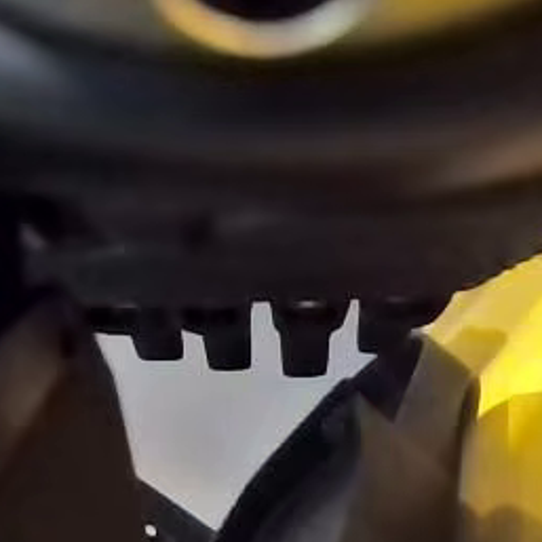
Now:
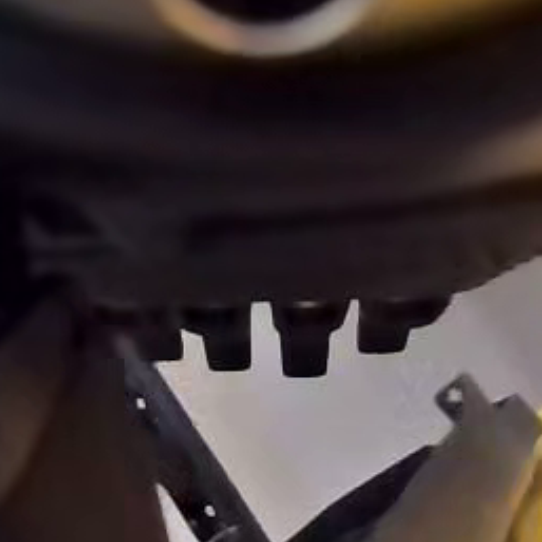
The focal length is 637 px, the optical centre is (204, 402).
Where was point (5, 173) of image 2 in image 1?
on the gripper
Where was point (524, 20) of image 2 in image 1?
on the gripper
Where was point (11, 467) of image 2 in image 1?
on the gripper
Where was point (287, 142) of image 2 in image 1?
on the gripper
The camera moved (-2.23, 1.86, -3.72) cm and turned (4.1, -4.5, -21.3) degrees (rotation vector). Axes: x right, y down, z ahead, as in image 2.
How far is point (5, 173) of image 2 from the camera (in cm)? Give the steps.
Same point in image 1: it moves with the camera, so can't triangulate
Estimated depth ≈ 5.5 cm
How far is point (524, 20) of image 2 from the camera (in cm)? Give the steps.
Same point in image 1: it moves with the camera, so can't triangulate
Estimated depth ≈ 4.6 cm
